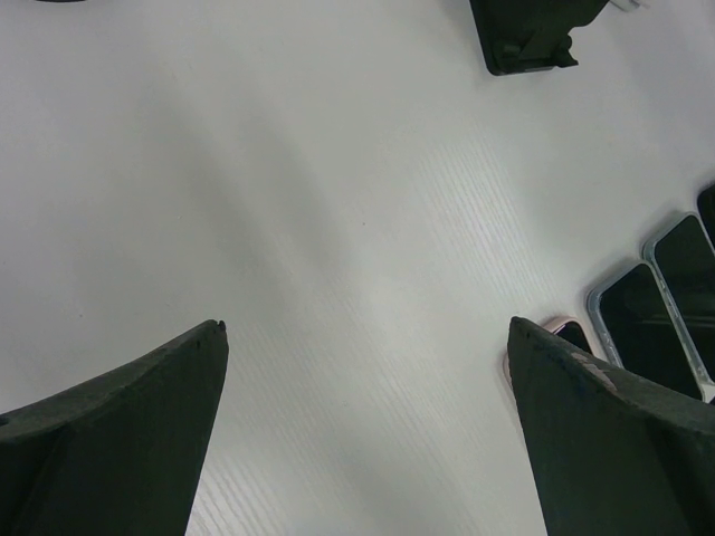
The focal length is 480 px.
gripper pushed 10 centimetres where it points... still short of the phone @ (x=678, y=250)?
yes

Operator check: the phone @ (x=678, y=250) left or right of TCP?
The phone @ (x=678, y=250)? right.

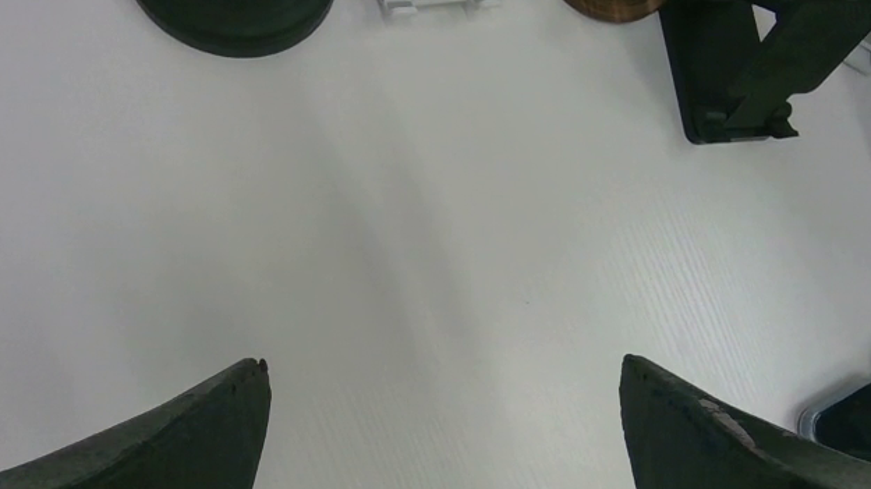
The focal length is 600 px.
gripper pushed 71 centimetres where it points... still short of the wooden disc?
no

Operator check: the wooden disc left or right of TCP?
The wooden disc? right.

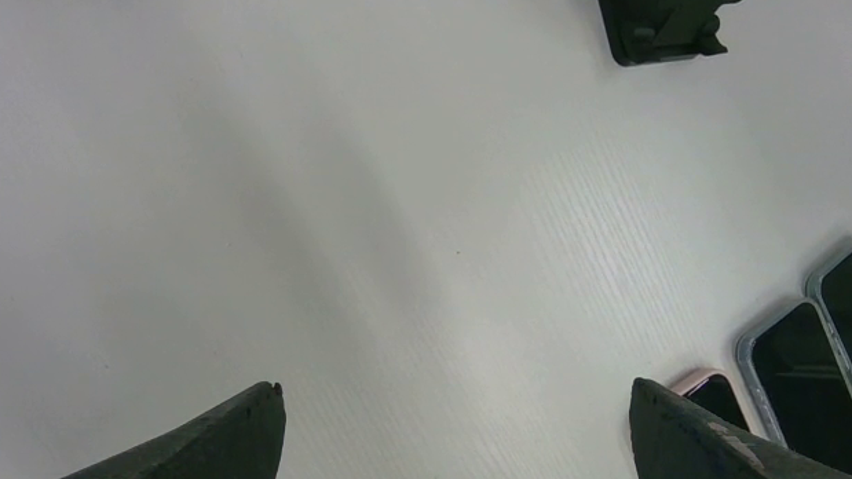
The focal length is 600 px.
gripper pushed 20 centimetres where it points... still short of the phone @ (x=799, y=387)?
no

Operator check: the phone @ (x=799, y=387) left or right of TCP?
The phone @ (x=799, y=387)? right.

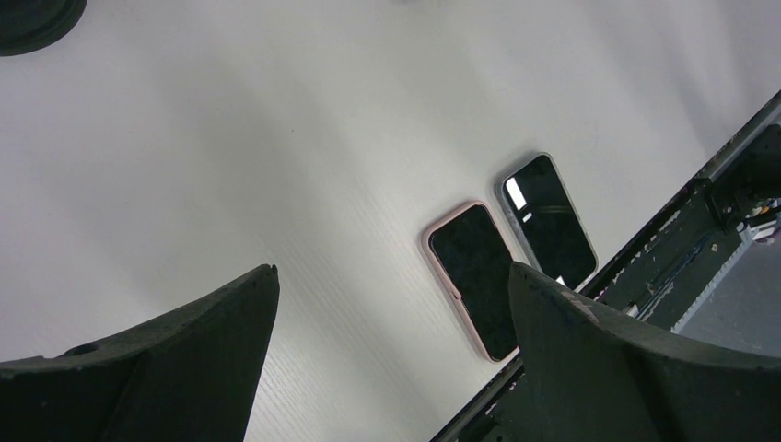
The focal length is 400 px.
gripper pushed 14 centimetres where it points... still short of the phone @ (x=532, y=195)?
yes

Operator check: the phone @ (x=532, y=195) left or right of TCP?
The phone @ (x=532, y=195)? right.

